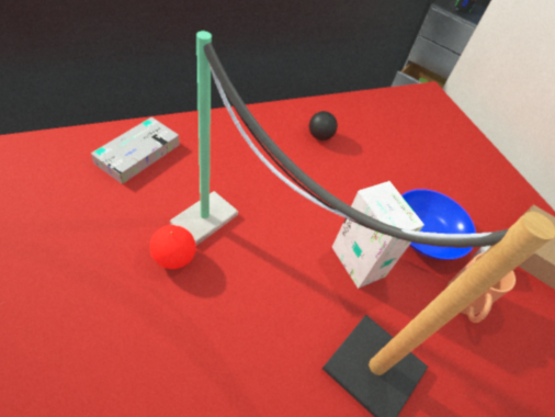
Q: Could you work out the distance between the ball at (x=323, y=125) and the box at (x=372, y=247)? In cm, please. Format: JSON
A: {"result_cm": 36.1}
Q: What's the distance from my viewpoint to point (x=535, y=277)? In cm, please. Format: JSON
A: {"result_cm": 78.5}
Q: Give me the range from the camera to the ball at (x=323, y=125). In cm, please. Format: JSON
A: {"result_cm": 89.5}
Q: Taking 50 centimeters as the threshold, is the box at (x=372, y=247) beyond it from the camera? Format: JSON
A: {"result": true}
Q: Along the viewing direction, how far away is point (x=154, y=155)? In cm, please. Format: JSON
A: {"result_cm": 81.5}
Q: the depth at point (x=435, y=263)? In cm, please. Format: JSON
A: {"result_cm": 77.2}
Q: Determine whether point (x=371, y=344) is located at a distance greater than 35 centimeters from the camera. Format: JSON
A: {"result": true}
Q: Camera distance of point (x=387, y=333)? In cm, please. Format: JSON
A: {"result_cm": 65.2}
